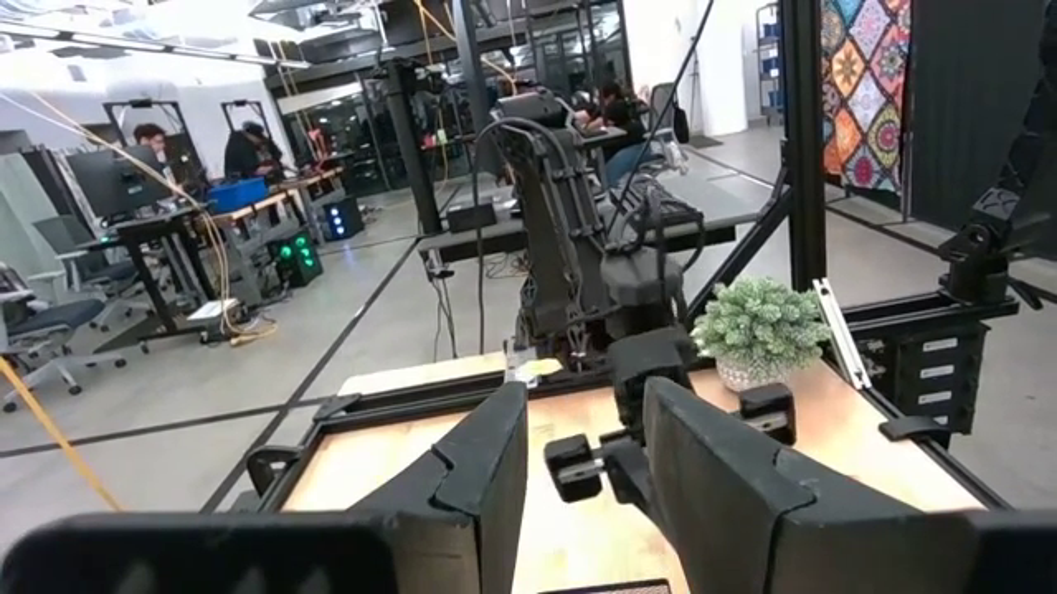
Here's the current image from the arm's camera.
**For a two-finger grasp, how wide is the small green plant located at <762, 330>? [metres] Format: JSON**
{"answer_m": 0.136}

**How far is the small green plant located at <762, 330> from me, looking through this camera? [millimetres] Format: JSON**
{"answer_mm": 626}

